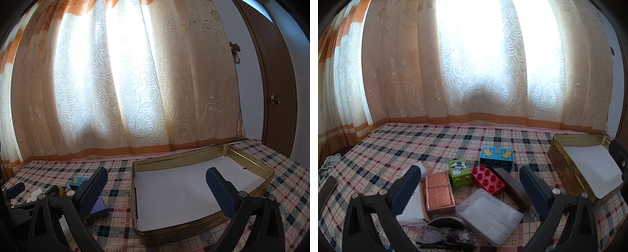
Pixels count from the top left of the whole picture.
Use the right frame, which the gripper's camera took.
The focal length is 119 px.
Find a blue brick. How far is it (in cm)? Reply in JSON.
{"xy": [496, 158], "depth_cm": 20.8}
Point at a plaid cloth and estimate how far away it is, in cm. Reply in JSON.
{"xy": [395, 147], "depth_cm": 29.7}
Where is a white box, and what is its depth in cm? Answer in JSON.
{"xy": [413, 205], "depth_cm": 12.7}
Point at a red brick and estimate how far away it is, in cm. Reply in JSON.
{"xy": [488, 181], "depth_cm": 17.8}
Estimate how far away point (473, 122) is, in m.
0.419
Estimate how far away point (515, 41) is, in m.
0.239
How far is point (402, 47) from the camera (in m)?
0.294
